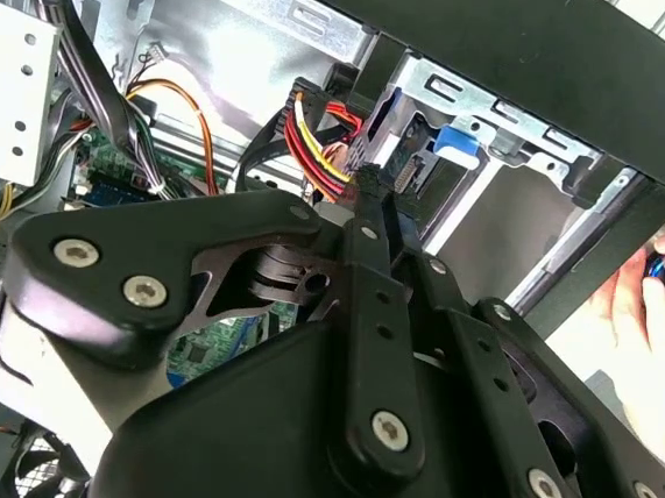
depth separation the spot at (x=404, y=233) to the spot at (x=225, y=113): 17.8cm
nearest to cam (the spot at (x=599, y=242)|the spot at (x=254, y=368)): the spot at (x=254, y=368)
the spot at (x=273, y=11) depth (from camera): 12.9cm
